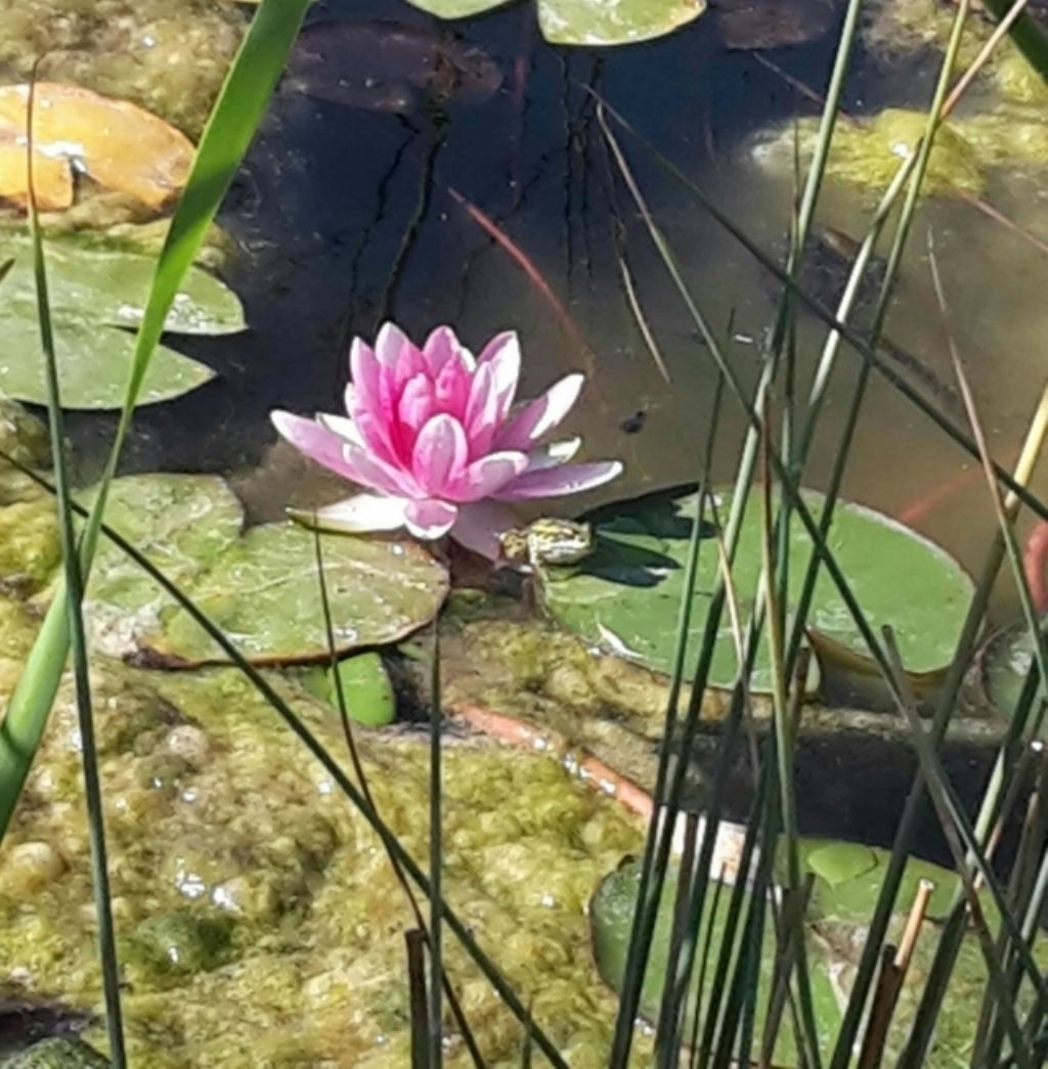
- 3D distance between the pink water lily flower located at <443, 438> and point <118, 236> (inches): 9.1
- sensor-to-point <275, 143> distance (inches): 45.9
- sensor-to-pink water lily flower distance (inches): 36.6
